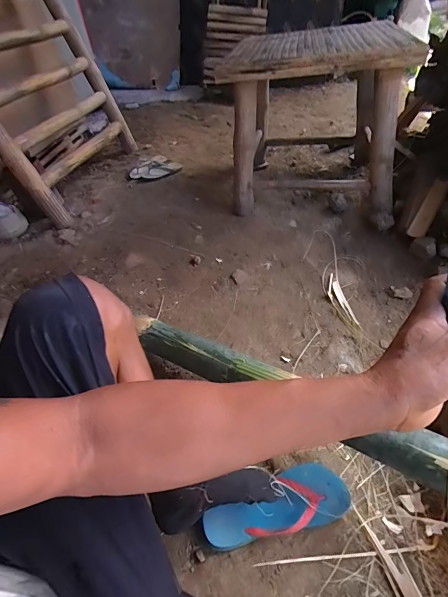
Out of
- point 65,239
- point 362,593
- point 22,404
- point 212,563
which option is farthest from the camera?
point 65,239

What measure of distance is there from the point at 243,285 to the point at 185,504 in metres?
0.642

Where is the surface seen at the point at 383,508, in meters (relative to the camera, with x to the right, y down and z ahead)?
(0.303, 0.399, 0.646)

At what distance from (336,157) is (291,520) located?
1.850 metres

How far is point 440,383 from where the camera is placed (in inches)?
9.35

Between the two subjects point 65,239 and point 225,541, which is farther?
point 65,239

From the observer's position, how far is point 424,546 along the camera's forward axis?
600mm

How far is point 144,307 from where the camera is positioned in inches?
42.32

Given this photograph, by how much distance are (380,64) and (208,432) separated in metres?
1.235

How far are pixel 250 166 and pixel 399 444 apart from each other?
1.180 m

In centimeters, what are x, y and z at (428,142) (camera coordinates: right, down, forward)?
(92.2, -70.6, 153.7)

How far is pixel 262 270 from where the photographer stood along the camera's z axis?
1.155 meters

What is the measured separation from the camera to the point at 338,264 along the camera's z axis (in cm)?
114.4

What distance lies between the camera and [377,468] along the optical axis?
70.3 cm

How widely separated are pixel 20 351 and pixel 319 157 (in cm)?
198.9

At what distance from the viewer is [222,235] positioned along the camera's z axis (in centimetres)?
131.4

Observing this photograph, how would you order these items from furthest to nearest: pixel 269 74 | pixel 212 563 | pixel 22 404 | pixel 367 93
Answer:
pixel 367 93 → pixel 269 74 → pixel 212 563 → pixel 22 404

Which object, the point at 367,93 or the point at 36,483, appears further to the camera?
the point at 367,93

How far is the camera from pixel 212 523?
2.075ft

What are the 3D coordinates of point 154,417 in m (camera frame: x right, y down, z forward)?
(-0.052, 0.089, 0.255)

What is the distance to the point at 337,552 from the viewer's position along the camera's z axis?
0.589 m

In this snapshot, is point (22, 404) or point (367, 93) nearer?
point (22, 404)

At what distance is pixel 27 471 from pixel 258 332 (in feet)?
2.525
